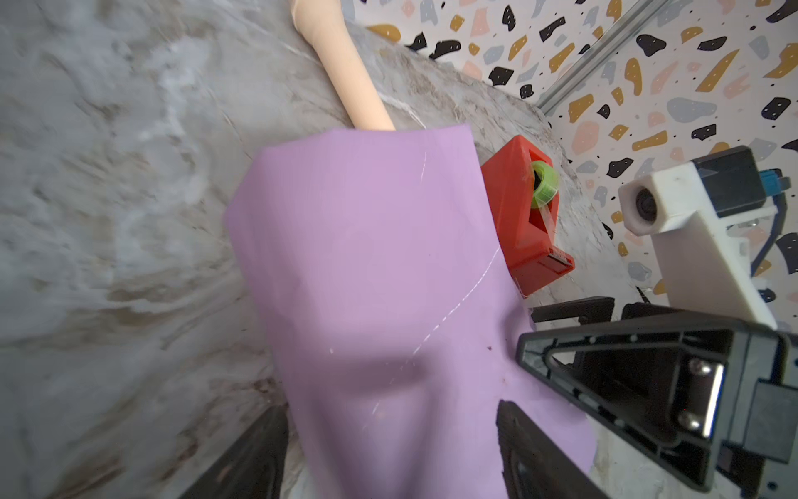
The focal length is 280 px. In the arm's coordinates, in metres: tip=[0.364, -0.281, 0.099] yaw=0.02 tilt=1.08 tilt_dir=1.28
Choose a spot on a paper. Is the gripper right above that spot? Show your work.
Paper: at (395, 317)
Going straight down, the gripper lands at: (314, 431)
Gap right in the picture: about 0.005 m
Gap up in the picture: about 0.038 m
Picture right, in the arm's axes = (cos(yaw), sin(yaw)) = (cos(0.02), sin(0.02)) = (1.000, 0.020)
Picture up, in the arm's axes = (-sin(yaw), cos(yaw)) = (-0.020, 1.000)
Move = gap right * picture right + gap up * picture up = 0.005 * (1.000, 0.020) + 0.038 * (-0.020, 1.000) = (0.004, 0.038) m
New position = tip + move = (0.364, -0.281) + (0.004, 0.038) = (0.368, -0.243) m
Distance to move = sqrt(0.004^2 + 0.038^2) = 0.038 m
Lined up (within 0.02 m)? 0.038 >= 0.02, so no
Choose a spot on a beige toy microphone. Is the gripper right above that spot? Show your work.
Beige toy microphone: at (358, 102)
Going straight down, the gripper lands at: (314, 431)
Gap right in the picture: about -0.004 m
Gap up in the picture: about 0.240 m
Picture right, in the arm's axes = (cos(yaw), sin(yaw)) = (cos(0.02), sin(0.02)) = (1.000, 0.020)
Picture up, in the arm's axes = (-sin(yaw), cos(yaw)) = (-0.020, 1.000)
Move = gap right * picture right + gap up * picture up = -0.004 * (1.000, 0.020) + 0.240 * (-0.020, 1.000) = (-0.009, 0.240) m
New position = tip + move = (0.364, -0.281) + (-0.009, 0.240) = (0.355, -0.041) m
Distance to move = sqrt((-0.009)^2 + 0.240^2) = 0.240 m
Lined up (within 0.02 m)? 0.240 >= 0.02, so no
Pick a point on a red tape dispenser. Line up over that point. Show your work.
Red tape dispenser: at (519, 181)
Going straight down, the gripper lands at: (314, 431)
Gap right in the picture: about 0.161 m
Gap up in the picture: about 0.206 m
Picture right, in the arm's axes = (cos(yaw), sin(yaw)) = (cos(0.02), sin(0.02)) = (1.000, 0.020)
Picture up, in the arm's axes = (-sin(yaw), cos(yaw)) = (-0.020, 1.000)
Move = gap right * picture right + gap up * picture up = 0.161 * (1.000, 0.020) + 0.206 * (-0.020, 1.000) = (0.157, 0.209) m
New position = tip + move = (0.364, -0.281) + (0.157, 0.209) = (0.521, -0.072) m
Distance to move = sqrt(0.157^2 + 0.209^2) = 0.261 m
Lined up before the move (within 0.02 m)? 0.261 >= 0.02, so no
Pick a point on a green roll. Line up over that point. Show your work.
Green roll: at (547, 179)
Going straight down, the gripper lands at: (314, 431)
Gap right in the picture: about 0.180 m
Gap up in the picture: about 0.202 m
Picture right, in the arm's axes = (cos(yaw), sin(yaw)) = (cos(0.02), sin(0.02)) = (1.000, 0.020)
Picture up, in the arm's axes = (-sin(yaw), cos(yaw)) = (-0.020, 1.000)
Move = gap right * picture right + gap up * picture up = 0.180 * (1.000, 0.020) + 0.202 * (-0.020, 1.000) = (0.176, 0.206) m
New position = tip + move = (0.364, -0.281) + (0.176, 0.206) = (0.540, -0.075) m
Distance to move = sqrt(0.176^2 + 0.206^2) = 0.271 m
Lined up before the move (within 0.02 m)? 0.271 >= 0.02, so no
